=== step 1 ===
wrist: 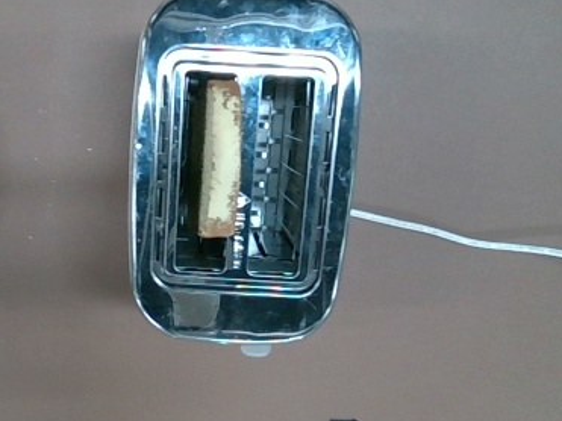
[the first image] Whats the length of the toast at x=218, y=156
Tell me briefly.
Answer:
Roughly 10.1 cm.
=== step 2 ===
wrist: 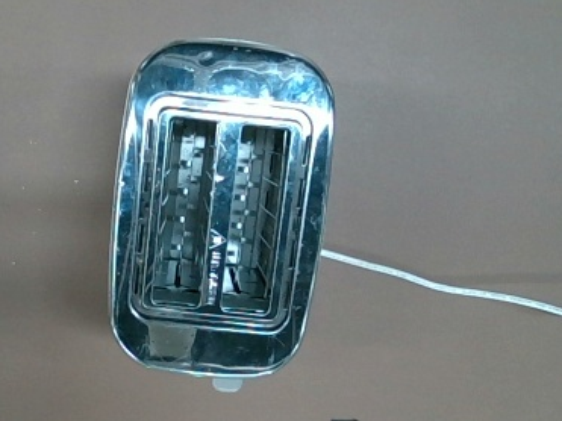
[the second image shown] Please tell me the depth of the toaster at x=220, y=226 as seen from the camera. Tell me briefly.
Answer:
It's roughly 42.9 cm from the lens.
